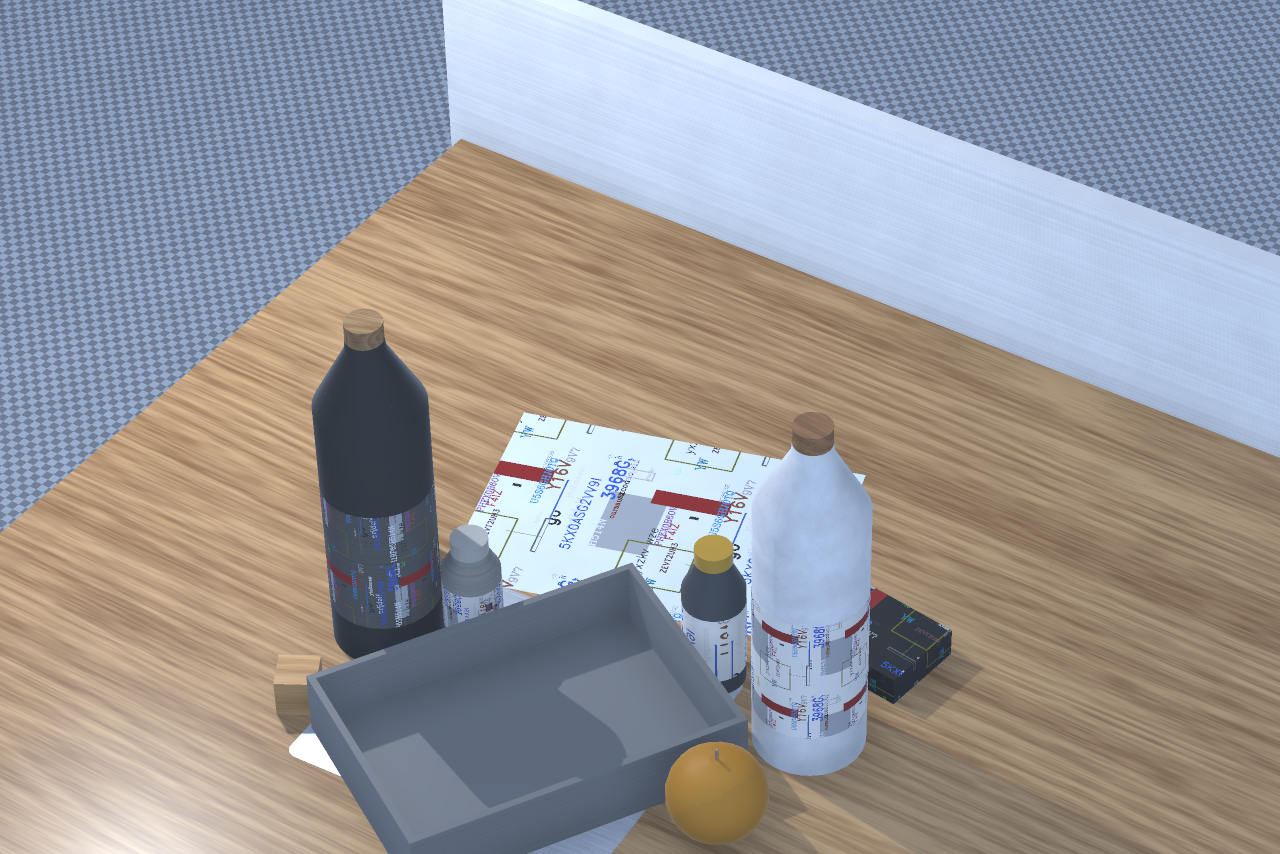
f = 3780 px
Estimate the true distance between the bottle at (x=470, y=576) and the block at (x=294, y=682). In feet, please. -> 0.5
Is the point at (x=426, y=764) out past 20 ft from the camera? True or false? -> False.
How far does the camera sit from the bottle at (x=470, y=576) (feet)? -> 9.6
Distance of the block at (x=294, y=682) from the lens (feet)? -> 9.5
